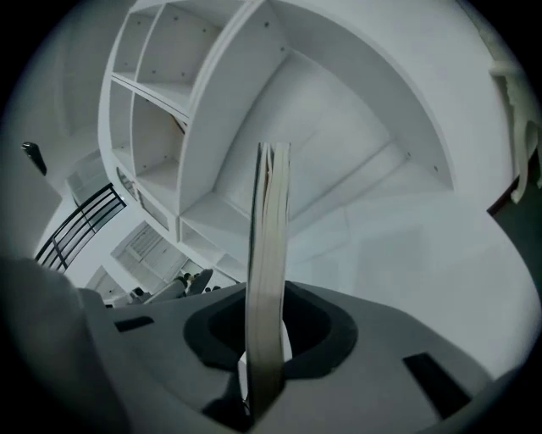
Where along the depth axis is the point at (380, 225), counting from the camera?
272 millimeters.
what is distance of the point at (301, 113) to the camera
341 millimeters.
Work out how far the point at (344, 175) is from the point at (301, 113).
259 millimeters.
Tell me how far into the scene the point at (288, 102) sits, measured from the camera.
331 millimeters.
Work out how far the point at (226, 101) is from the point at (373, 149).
461 millimeters.
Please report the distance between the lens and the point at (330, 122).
330 millimeters.
